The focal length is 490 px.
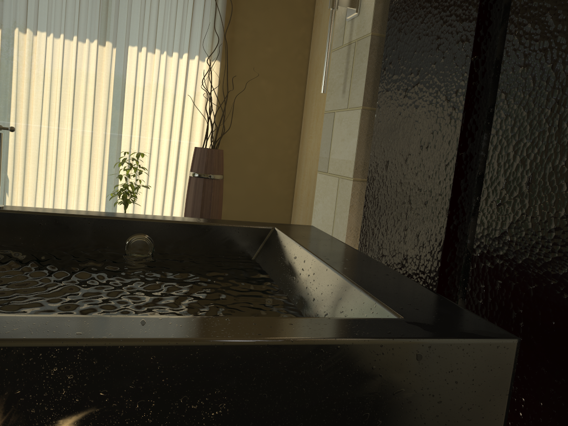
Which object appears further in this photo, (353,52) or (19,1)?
(19,1)

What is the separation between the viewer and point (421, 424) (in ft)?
2.59

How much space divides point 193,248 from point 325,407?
3.21ft

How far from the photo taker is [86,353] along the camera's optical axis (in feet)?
2.07

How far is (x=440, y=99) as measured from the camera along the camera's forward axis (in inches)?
62.2

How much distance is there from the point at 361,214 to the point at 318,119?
1.58m

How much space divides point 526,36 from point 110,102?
9.68ft

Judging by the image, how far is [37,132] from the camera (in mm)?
3434

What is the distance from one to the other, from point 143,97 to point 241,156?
843 millimetres

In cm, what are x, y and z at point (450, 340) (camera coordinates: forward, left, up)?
(78, -27, -21)

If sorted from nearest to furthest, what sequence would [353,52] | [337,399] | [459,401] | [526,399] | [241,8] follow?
[337,399] < [459,401] < [526,399] < [353,52] < [241,8]

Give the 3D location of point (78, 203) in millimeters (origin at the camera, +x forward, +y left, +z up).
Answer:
(3559, 1487, 16)

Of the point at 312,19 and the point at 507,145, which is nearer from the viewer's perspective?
the point at 507,145

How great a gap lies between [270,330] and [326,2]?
3.35 metres

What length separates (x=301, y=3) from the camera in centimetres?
384

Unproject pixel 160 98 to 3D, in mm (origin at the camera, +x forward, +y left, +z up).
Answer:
(3616, 911, 787)

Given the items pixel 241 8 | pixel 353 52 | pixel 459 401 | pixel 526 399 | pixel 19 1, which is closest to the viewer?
pixel 459 401

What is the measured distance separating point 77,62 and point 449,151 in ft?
9.35

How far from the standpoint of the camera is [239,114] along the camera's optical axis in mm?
3822

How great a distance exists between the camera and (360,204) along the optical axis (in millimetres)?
2169

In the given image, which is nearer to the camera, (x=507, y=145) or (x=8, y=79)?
(x=507, y=145)

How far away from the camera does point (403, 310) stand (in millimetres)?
906

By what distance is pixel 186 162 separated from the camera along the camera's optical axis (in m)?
3.73
